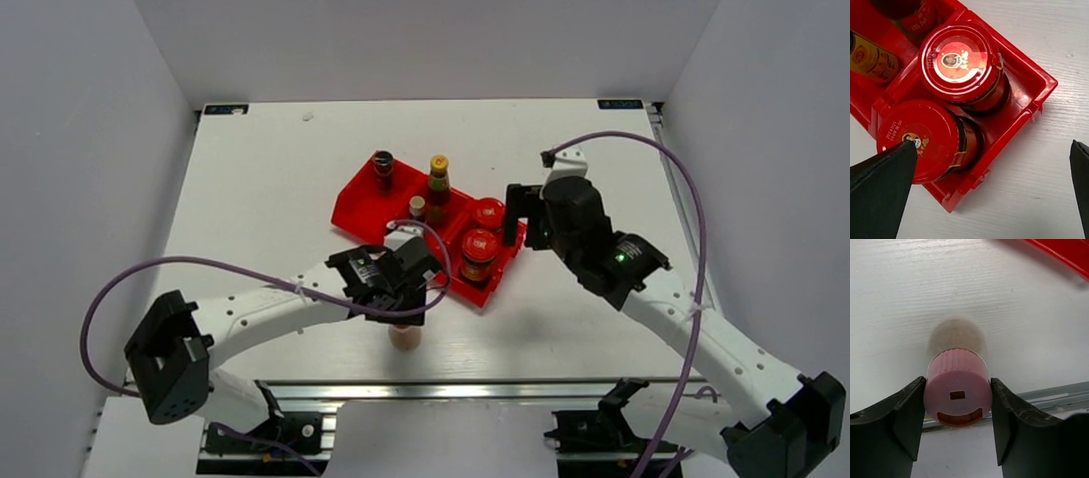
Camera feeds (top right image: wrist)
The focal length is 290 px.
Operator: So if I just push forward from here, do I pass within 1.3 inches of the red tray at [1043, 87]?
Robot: No
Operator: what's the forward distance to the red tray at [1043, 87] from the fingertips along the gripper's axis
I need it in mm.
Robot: Approximately 116 millimetres
